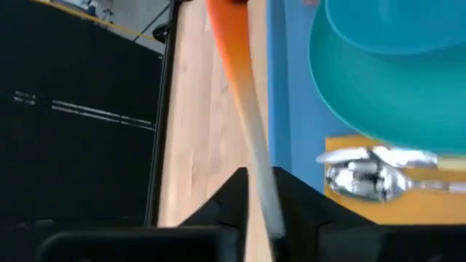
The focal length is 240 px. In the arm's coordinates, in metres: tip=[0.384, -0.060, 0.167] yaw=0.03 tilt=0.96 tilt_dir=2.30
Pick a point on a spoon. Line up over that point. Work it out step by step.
Spoon: at (366, 180)
Spot straight below the gripper: (361, 193)
Gap right in the picture ≈ 0.007 m
Gap up in the picture ≈ 0.011 m
Picture right, in the arm's axes = (cos(yaw), sin(yaw)) = (cos(0.03), sin(0.03)) = (1.000, 0.030)
Picture up, in the arm's axes = (-sin(yaw), cos(yaw)) = (-0.030, 1.000)
Move = gap right · picture right + gap up · picture up = 0.007 · (1.000, 0.030) + 0.011 · (-0.030, 1.000) = (0.007, 0.011) m
Goal = tip + move = (0.384, -0.060) + (0.007, 0.011) = (0.391, -0.049) m
Length of the move = √(0.007² + 0.011²) = 0.013 m
Lined up already (within 0.02 m)? 0.013 < 0.02, so yes
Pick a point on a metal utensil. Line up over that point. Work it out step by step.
Metal utensil: at (402, 157)
Spot straight below the gripper: (361, 193)
Gap right in the picture ≈ 0.038 m
Gap up in the picture ≈ 0.029 m
Picture right, in the arm's axes = (cos(yaw), sin(yaw)) = (cos(0.03), sin(0.03)) = (1.000, 0.030)
Picture up, in the arm's axes = (-sin(yaw), cos(yaw)) = (-0.030, 1.000)
Move = gap right · picture right + gap up · picture up = 0.038 · (1.000, 0.030) + 0.029 · (-0.030, 1.000) = (0.037, 0.030) m
Goal = tip + move = (0.384, -0.060) + (0.037, 0.030) = (0.421, -0.030) m
Length of the move = √(0.037² + 0.030²) = 0.048 m
Lined up already (within 0.02 m)? 0.048 ≥ 0.02, so no
